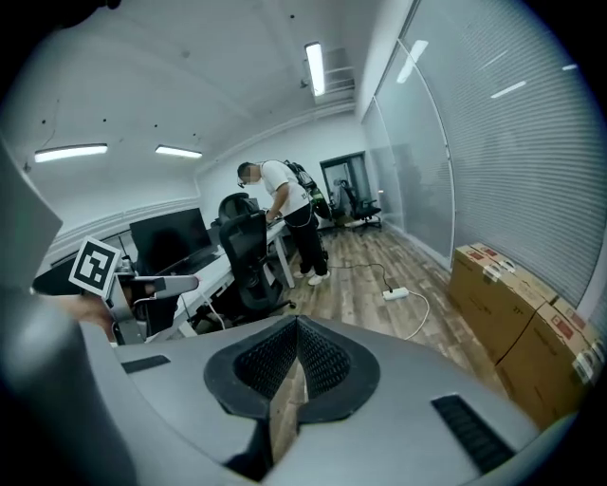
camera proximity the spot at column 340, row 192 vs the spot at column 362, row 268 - the spot at column 362, row 268
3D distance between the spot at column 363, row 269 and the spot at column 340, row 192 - 1.92 m
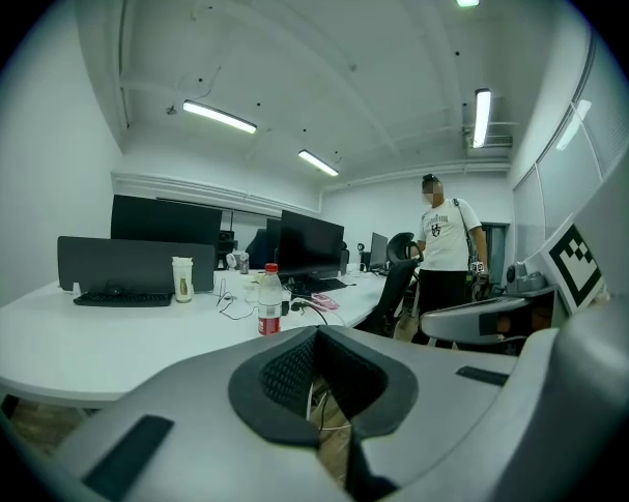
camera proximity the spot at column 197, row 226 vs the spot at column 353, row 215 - the spot at column 197, row 226
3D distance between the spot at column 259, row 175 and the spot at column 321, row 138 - 1.62 m
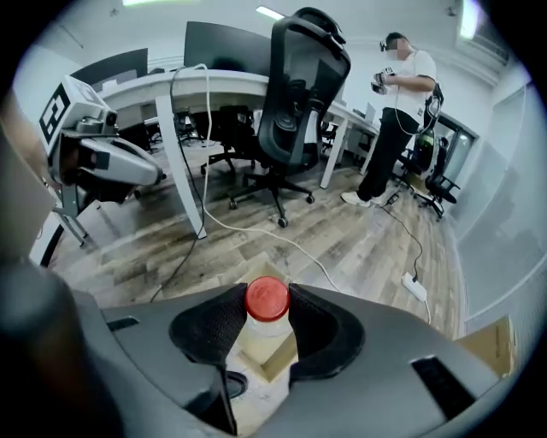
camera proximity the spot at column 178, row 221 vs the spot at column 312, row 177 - the spot at column 178, row 221
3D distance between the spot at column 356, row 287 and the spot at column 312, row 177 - 1.18 m
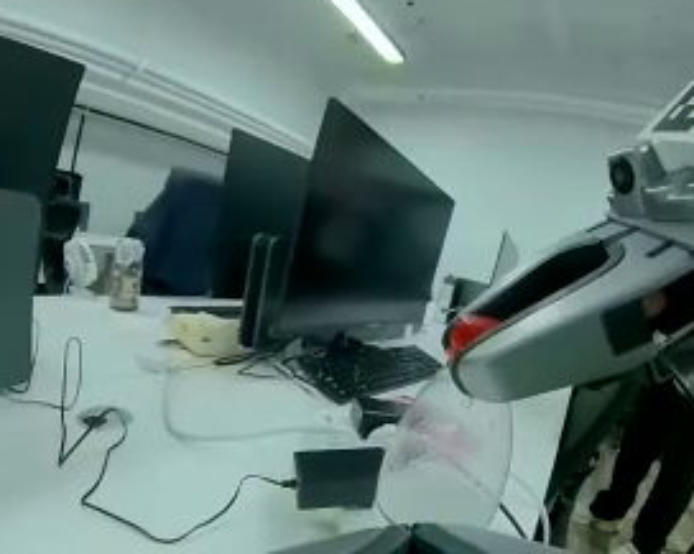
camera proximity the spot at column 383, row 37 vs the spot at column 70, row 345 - the spot at column 70, row 345
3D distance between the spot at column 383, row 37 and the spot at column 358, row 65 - 1.27 m
